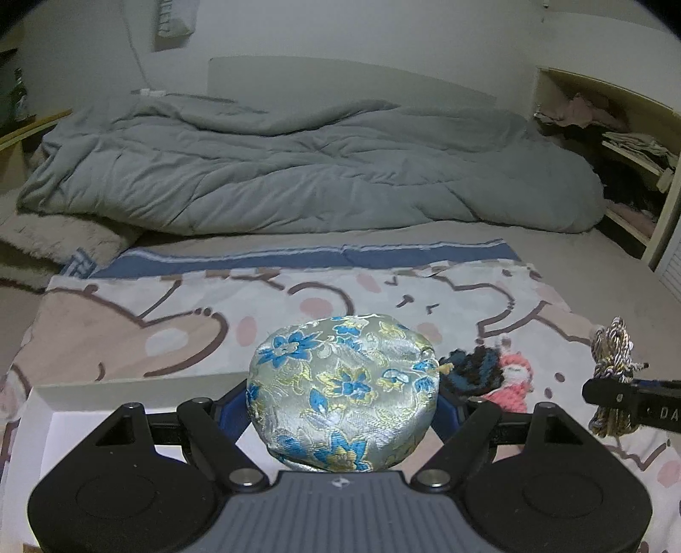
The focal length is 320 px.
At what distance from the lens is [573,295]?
0.57m

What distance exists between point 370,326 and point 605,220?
1307mm

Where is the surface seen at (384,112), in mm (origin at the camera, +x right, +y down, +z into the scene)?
(142, -643, 877)

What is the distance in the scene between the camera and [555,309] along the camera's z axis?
48.6cm

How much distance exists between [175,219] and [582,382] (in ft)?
2.56

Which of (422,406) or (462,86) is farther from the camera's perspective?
(462,86)

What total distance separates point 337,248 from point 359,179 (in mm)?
200

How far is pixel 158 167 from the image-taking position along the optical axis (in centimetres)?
52.3

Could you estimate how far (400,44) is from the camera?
84.3cm

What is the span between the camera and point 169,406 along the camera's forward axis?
0.996 feet

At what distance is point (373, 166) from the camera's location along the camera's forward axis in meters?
0.71

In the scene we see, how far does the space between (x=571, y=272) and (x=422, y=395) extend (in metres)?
0.78

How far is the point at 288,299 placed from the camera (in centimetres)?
45.6

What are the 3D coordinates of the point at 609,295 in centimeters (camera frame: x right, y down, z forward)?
(68.0, -4.0, 58.9)

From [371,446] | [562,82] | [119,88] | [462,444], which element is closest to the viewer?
[462,444]

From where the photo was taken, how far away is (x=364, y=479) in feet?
0.20

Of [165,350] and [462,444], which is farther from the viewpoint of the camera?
[165,350]

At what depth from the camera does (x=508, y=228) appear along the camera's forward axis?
2.566 ft

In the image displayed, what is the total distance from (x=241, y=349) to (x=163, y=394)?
0.12 metres

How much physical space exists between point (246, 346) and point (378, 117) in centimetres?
84.1

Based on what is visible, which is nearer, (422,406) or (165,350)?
(422,406)

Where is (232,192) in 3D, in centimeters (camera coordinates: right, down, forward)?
(-21.9, -24.0, 58.9)

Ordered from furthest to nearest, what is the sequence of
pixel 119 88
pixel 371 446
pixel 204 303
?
pixel 119 88
pixel 204 303
pixel 371 446
